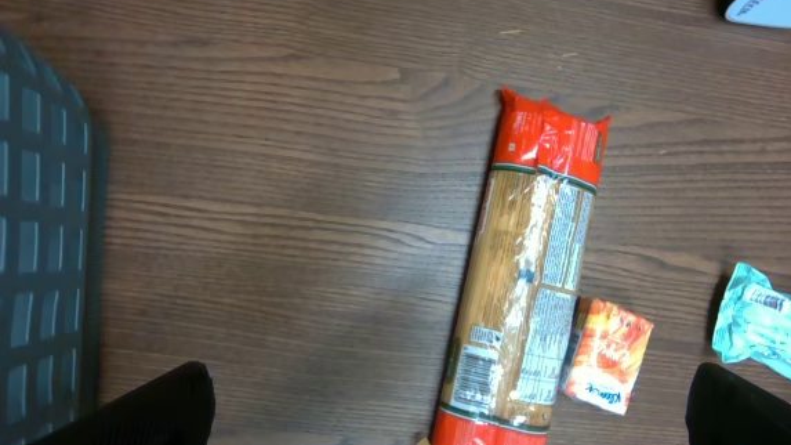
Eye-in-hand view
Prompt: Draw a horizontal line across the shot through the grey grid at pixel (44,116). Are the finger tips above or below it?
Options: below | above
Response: below

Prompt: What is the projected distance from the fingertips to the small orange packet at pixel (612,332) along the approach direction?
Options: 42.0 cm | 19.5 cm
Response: 19.5 cm

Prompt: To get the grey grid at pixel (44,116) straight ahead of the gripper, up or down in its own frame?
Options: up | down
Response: up

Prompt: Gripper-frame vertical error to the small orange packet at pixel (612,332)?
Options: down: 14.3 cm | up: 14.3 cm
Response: down: 14.3 cm

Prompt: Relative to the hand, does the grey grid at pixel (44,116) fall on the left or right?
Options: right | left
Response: left

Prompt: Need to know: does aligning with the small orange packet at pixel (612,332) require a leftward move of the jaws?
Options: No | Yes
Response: No

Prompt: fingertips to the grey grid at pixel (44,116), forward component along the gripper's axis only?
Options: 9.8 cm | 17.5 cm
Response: 17.5 cm

